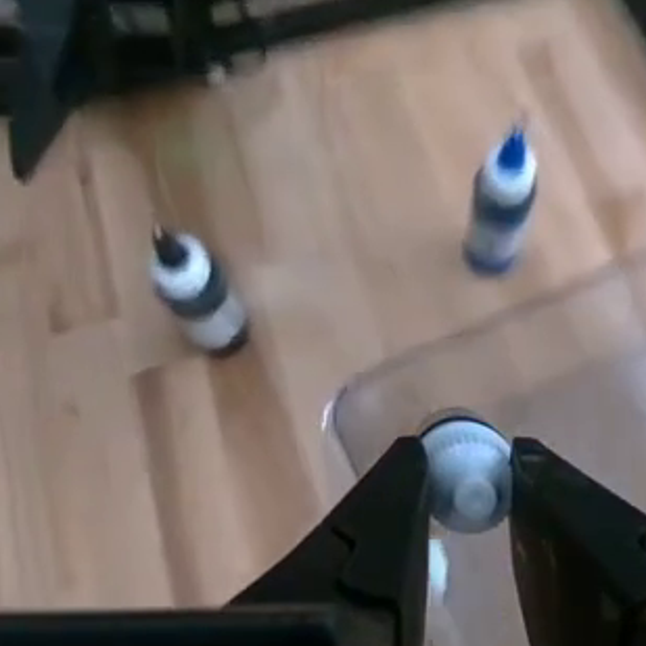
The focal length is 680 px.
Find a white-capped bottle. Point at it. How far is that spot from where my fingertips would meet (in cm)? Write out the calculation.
Where the fingertips would meet: pixel (471, 466), depth ≈ 10.9 cm
White-capped bottle: pixel (191, 283), depth ≈ 33.2 cm
Forward = object depth - fingertip depth = 33.2 - 10.9 = 22.3 cm
Right of the fingertips ≈ -11.5 cm
Down from the fingertips ≈ -5.1 cm
Straight-line distance = √(forward² + right² + down²) = √(22.3² + (-11.5)² + (-5.1)²) = 25.6 cm
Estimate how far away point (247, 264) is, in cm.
43.5
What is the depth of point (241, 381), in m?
0.407
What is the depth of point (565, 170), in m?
0.462
